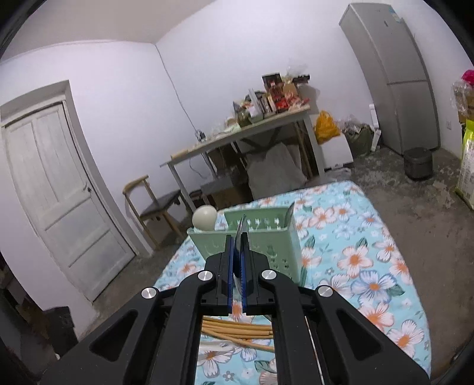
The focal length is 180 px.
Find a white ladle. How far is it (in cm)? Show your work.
Pixel: (203, 218)
Edge pixels: (192, 214), (216, 220)
Size in pixels = sqrt((216 - 192)^2 + (220 - 214)^2) = 25 px
Real size: about 5.3 cm
Distance = focal length * real size / size in pixels = 180 * 5.3 / 25 = 38.2 cm
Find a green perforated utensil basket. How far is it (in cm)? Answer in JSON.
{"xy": [267, 234], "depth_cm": 23.6}
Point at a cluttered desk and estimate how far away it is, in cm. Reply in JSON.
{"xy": [247, 131], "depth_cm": 106.3}
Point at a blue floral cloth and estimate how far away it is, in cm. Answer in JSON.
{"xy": [355, 261], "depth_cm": 25.2}
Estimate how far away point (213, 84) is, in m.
2.16
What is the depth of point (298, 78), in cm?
159.8
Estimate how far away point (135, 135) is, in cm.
173.1
